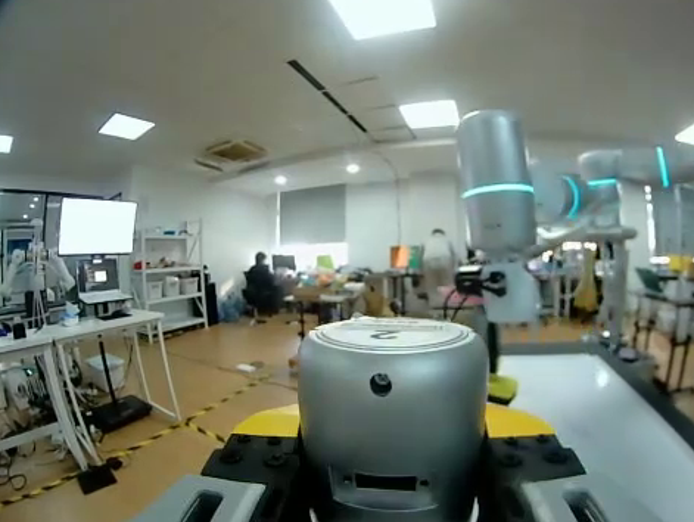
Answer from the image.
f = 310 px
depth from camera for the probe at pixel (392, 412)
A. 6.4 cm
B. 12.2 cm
A.
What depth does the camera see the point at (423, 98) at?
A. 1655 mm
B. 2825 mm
B.
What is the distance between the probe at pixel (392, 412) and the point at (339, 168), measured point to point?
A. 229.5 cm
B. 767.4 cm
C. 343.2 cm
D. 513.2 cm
D.
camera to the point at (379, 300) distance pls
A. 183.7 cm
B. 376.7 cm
B.
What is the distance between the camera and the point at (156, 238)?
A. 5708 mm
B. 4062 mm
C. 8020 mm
B.
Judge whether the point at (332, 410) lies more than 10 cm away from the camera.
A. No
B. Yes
A.
